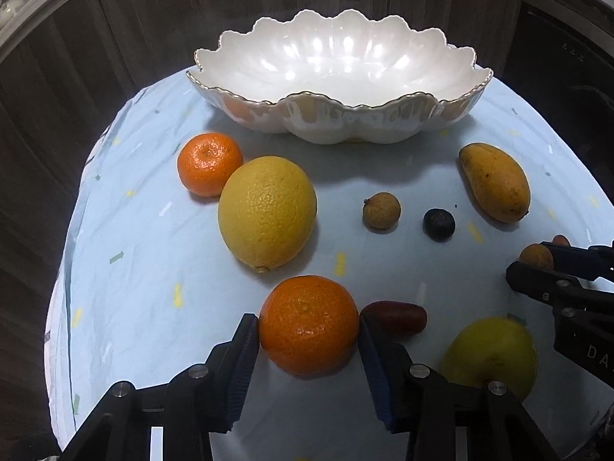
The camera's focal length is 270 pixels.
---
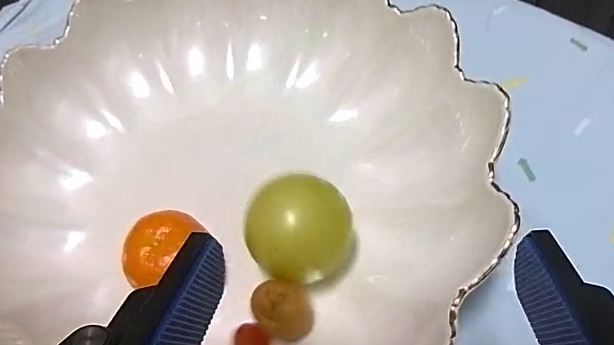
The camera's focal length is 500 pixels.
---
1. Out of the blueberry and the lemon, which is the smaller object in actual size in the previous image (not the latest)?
the blueberry
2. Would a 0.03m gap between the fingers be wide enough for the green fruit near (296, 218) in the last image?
nope
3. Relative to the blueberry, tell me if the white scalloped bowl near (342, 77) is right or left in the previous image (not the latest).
left
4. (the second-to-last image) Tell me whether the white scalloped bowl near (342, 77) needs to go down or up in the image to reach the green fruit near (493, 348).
down
